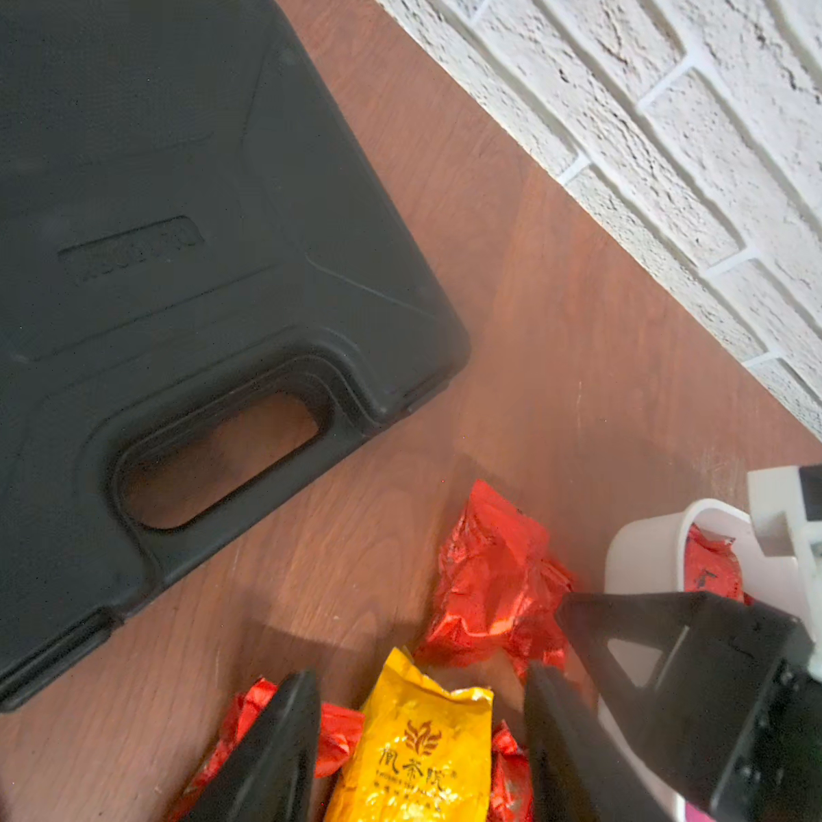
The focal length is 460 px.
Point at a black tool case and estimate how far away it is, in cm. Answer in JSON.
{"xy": [96, 241], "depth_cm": 15.3}
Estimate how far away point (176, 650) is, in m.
0.20
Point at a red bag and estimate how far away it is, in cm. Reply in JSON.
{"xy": [502, 586], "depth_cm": 24.8}
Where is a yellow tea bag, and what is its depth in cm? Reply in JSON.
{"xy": [416, 775], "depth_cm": 19.5}
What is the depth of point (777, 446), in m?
0.52
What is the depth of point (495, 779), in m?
0.21
